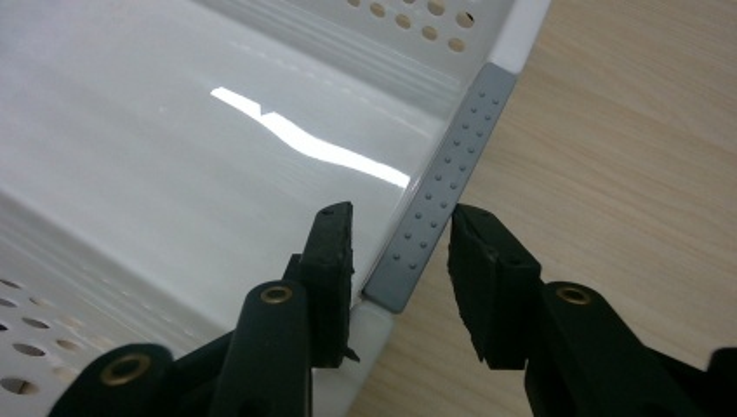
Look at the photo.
Tell which is farther away: the surface at [56, 80] or the grey dotted handle strip located at [451, 148].
[1] the surface at [56, 80] [2] the grey dotted handle strip located at [451, 148]
=> 1
camera to the basket located at [172, 131] distance pls
[1] 6.7 centimeters [2] 9.6 centimeters [3] 19.9 centimeters [4] 13.8 centimeters
=> 3
For this image, determine the depth of the surface at [287, 98].
[1] 20.6 centimeters [2] 10.8 centimeters
=> 1
Which object has the greater depth, the surface at [56, 207] or the surface at [718, 66]?
[1] the surface at [56, 207] [2] the surface at [718, 66]
=> 2
I need the actual distance from the basket located at [172, 131] to the grey dotted handle strip located at [451, 148], not the on-screen one.
[1] 9.0 centimeters [2] 16.3 centimeters
=> 2
Estimate the distance from the camera to the surface at [68, 176].
[1] 30.5 centimeters [2] 19.0 centimeters [3] 7.3 centimeters [4] 11.8 centimeters
=> 2
